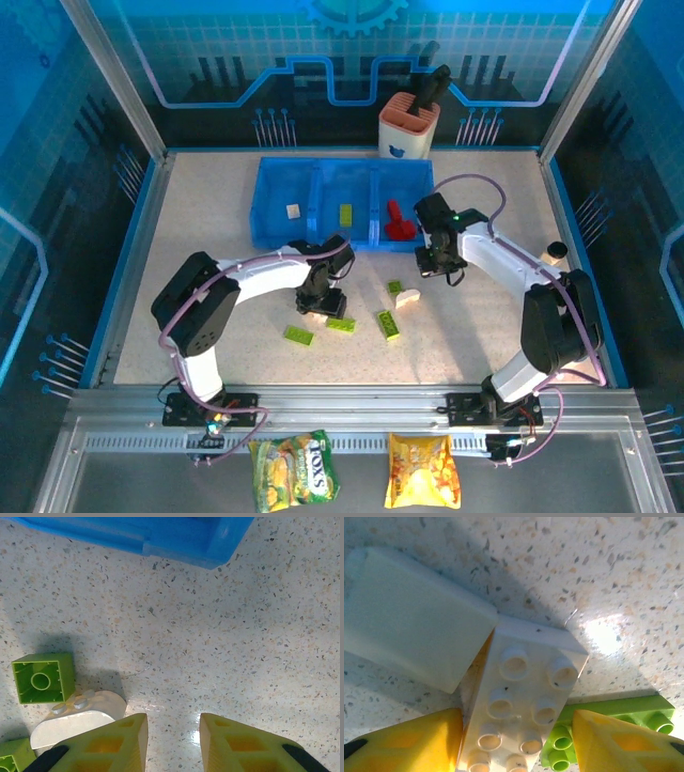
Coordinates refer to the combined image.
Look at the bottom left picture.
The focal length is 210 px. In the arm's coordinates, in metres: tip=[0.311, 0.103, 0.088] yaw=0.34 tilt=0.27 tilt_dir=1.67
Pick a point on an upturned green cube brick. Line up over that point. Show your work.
Upturned green cube brick: at (42, 678)
Where the gripper would land: (166, 671)
Gap right in the image ≈ -0.090 m
Gap up in the image ≈ 0.002 m
Image right, in the arm's axes = (cos(yaw), sin(yaw)) = (cos(0.34), sin(0.34)) = (0.943, 0.333)
Image up, in the arm's axes = (-sin(yaw), cos(yaw)) = (-0.333, 0.943)
Move = gap right * image right + gap up * image up = -0.090 * (0.943, 0.333) + 0.002 * (-0.333, 0.943) = (-0.086, -0.028) m
Goal = tip + move = (0.311, 0.103) + (-0.086, -0.028) = (0.225, 0.075) m
Length of the move = sqrt((-0.086)^2 + (-0.028)^2) = 0.090 m
Lined up before moving (within 0.02 m)? 0.090 >= 0.02, so no
